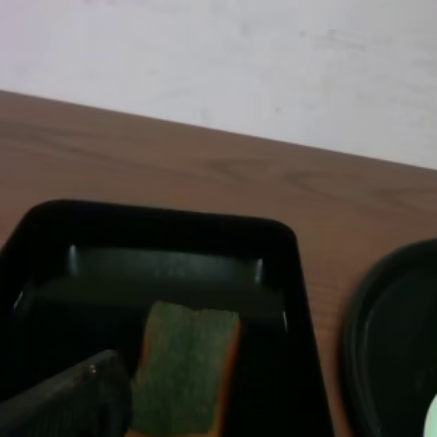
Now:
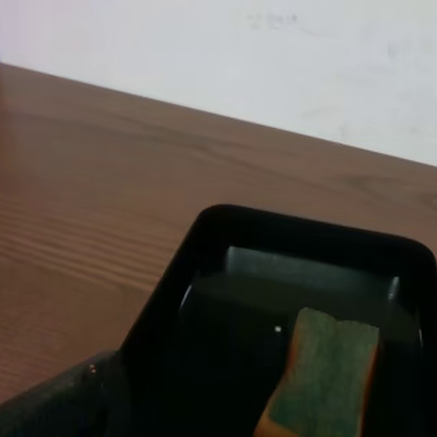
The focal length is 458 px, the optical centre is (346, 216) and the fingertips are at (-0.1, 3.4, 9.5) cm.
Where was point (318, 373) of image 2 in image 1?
[171, 367]
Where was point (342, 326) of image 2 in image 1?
[198, 316]
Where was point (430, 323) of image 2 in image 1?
[293, 301]
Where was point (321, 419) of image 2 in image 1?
[174, 415]
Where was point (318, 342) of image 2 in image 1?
[171, 335]
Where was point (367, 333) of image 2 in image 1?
[225, 320]
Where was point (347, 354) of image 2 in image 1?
[204, 344]
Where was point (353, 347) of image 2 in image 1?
[210, 336]
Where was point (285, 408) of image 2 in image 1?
[137, 409]
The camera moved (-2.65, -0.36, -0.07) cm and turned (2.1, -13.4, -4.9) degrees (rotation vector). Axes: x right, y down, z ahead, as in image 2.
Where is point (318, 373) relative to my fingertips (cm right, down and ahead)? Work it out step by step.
Match in image 1: (171, 367)
Lens distortion: small
Corrected for the turn = (171, 367) rotated by (-2.1, 13.4, 4.9) degrees = (272, 366)
Shift in x = 272 - 318 = -46 px
Pixels from centre = 272 - 346 = -74 px
Depth = (focal length * move right - pixels from centre * move ahead) / shift = (458 * (-2.65) - (-74) * (-0.07)) / (-46) = (-1213.7 - 5.18) / (-46) = -1218.88 / (-46) = 26.5 cm
Right of the camera = (x - centre x) * depth / focal length = (318 - 346) * 26.5 / 458 = -1.6 cm
Down from the camera = (y - centre y) * depth / focal length = (373 - 216) * 26.5 / 458 = 9.1 cm
From the fingertips = (right, down, depth) - fingertips = (-1.6, 9.1, 26.5) - (-0.1, 3.4, 9.5) = (-1.5, 5.7, 17.0) cm
Between the fingers? no
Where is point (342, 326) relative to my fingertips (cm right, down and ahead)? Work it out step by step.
Match in image 1: (198, 316)
Lens distortion: small
Corrected for the turn = (198, 316) rotated by (-2.1, 13.4, 4.9) degrees = (301, 320)
Shift in x = 301 - 342 = -41 px
Pixels from centre = 301 - 346 = -45 px
Depth = (focal length * move right - pixels from centre * move ahead) / shift = (458 * (-2.65) - (-45) * (-0.07)) / (-41) = (-1213.7 - 3.15) / (-41) = -1216.85 / (-41) = 29.7 cm
Right of the camera = (x - centre x) * depth / focal length = (342 - 346) * 29.7 / 458 = -0.3 cm
Down from the camera = (y - centre y) * depth / focal length = (326 - 216) * 29.7 / 458 = 7.1 cm
From the fingertips = (right, down, depth) - fingertips = (-0.3, 7.1, 29.7) - (-0.1, 3.4, 9.5) = (-0.2, 3.7, 20.2) cm
Between the fingers? no
